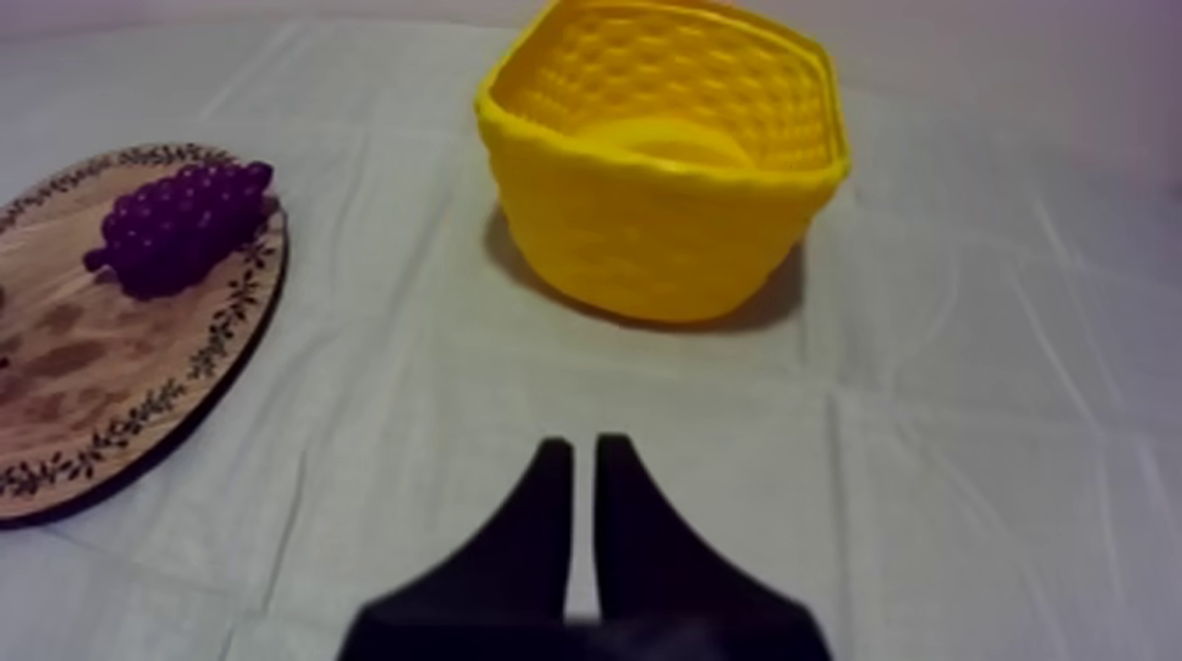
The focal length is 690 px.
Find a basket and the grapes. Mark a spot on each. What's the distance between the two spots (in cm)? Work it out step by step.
Basket: at (651, 246), depth ≈ 31.0 cm
Grapes: at (175, 225), depth ≈ 31.8 cm
Gap in the image plane ≈ 26.0 cm
Depth gap = 31.8 - 31.0 = 0.8 cm
Distance = √(gap in the image plane² + depth gap²) = √(26.0² + 0.8²) = 26.0 cm
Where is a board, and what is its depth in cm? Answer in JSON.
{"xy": [72, 387], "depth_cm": 28.4}
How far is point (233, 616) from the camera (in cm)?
23.1
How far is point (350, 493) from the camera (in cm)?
27.7
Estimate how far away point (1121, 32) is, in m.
0.506
